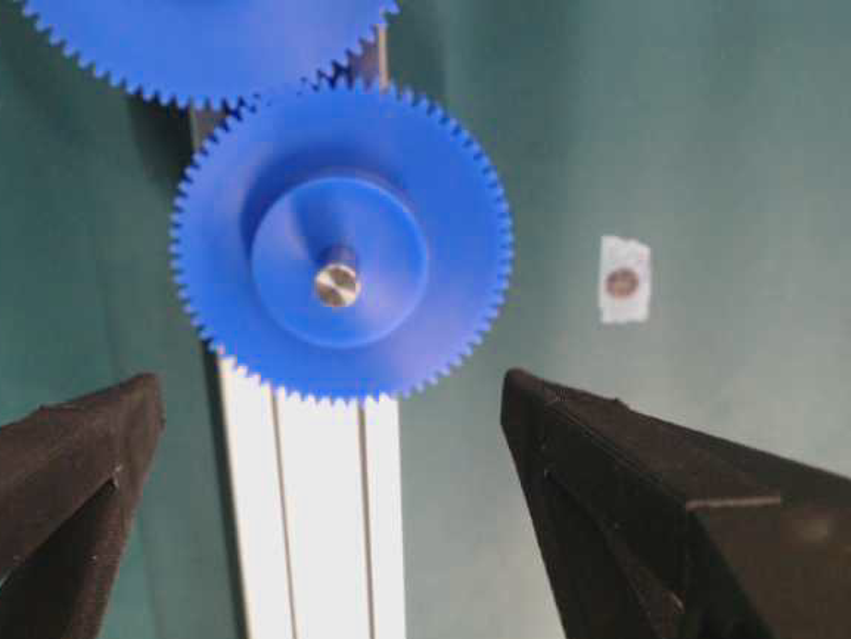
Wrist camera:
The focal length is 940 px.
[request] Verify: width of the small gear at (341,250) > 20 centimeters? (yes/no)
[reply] No.
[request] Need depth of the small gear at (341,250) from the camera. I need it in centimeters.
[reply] 26.3
